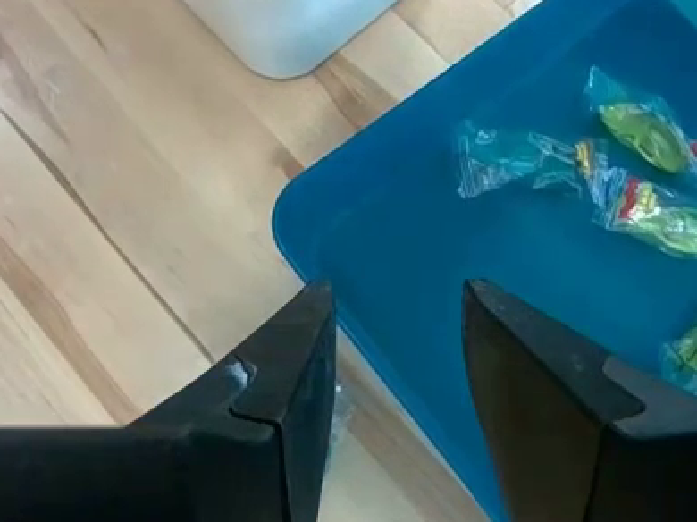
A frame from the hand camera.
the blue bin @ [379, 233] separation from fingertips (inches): 6.0
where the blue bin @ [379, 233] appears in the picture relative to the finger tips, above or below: above
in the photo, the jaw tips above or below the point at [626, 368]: above
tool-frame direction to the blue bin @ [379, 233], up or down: down
